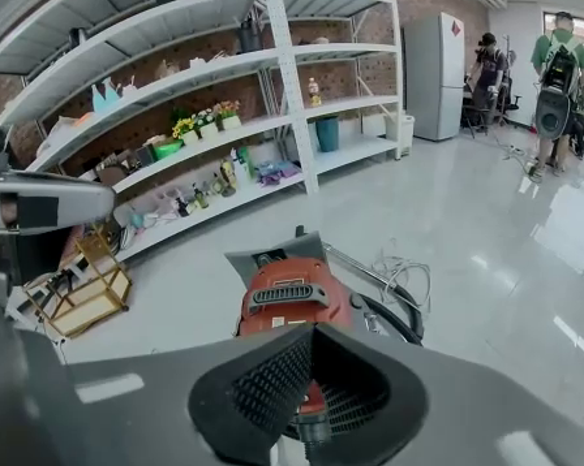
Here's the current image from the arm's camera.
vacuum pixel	<288, 294>
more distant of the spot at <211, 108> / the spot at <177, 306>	the spot at <211, 108>
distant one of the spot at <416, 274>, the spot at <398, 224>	the spot at <398, 224>
